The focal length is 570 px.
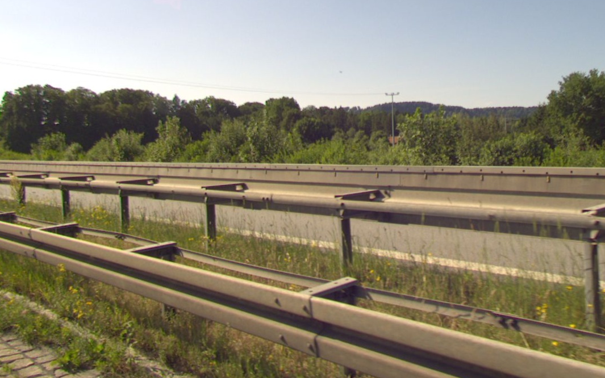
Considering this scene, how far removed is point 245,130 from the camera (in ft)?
94.1

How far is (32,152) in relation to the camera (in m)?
62.3

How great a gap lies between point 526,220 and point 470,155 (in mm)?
16426

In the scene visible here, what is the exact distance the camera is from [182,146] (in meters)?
35.9

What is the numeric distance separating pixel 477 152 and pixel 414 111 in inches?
118

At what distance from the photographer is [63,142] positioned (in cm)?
5510

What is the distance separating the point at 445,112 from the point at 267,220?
12951 mm

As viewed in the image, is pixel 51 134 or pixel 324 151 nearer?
pixel 324 151

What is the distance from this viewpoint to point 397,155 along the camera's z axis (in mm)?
21436

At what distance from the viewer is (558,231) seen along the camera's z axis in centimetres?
354

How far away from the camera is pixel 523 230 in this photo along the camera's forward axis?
374 cm

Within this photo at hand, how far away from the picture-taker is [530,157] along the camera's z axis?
17.7m

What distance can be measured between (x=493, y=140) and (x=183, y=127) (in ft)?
75.0

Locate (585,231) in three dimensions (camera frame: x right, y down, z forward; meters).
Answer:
(1.64, 0.25, 3.16)

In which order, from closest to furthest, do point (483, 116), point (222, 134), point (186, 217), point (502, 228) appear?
point (502, 228), point (186, 217), point (483, 116), point (222, 134)

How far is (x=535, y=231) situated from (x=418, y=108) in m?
17.6

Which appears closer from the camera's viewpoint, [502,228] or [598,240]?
[598,240]

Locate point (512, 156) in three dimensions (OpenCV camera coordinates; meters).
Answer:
(6.92, -1.01, 18.00)

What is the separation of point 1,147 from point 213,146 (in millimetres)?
46621

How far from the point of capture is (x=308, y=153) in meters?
26.4

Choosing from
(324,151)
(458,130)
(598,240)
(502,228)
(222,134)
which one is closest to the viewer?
(598,240)

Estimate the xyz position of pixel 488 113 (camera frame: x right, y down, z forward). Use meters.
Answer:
(6.67, -2.63, 19.62)

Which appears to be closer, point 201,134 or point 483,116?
point 483,116
